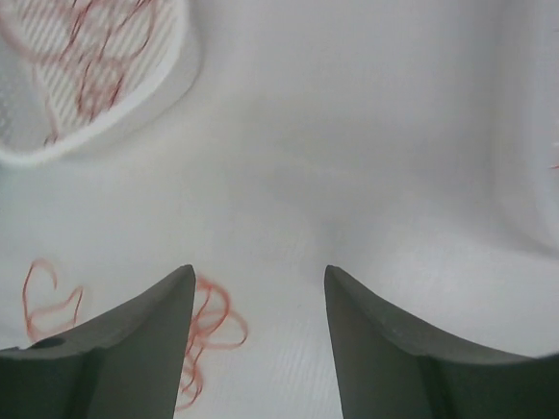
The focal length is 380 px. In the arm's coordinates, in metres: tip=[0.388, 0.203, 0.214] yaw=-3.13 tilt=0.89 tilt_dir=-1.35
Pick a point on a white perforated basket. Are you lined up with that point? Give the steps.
White perforated basket: at (13, 101)
Where the gripper would land, going straight down: (315, 249)
Gap right in the picture ≈ -0.285 m
Gap up in the picture ≈ 0.144 m
Picture right, in the arm's axes = (cos(yaw), sin(yaw)) = (cos(-3.13), sin(-3.13)) = (-1.000, -0.012)
Picture up, in the arm's axes = (-sin(yaw), cos(yaw)) = (0.012, -1.000)
Move = gap right × picture right + gap up × picture up = -0.285 × (-1.000, -0.012) + 0.144 × (0.012, -1.000) = (0.287, -0.141) m
New position = tip + move = (0.388, 0.203) + (0.287, -0.141) = (0.675, 0.062) m
Distance to move = √(0.287² + (-0.141)²) = 0.320 m
Lined up (within 0.02 m)? 0.320 ≥ 0.02, so no
